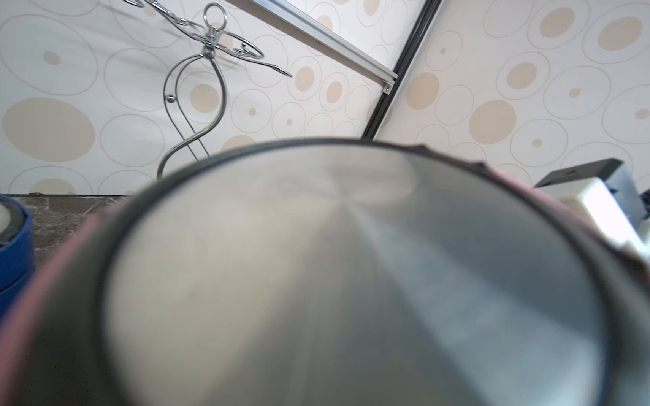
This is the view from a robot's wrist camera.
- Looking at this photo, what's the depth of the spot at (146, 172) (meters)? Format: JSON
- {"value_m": 0.548}
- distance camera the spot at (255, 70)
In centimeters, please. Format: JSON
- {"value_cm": 56.9}
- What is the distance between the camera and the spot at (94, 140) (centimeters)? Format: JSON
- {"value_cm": 46.5}
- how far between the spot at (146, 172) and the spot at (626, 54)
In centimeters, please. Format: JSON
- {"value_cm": 99.1}
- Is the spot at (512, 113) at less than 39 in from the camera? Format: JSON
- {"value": true}
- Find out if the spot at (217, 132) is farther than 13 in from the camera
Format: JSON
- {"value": true}
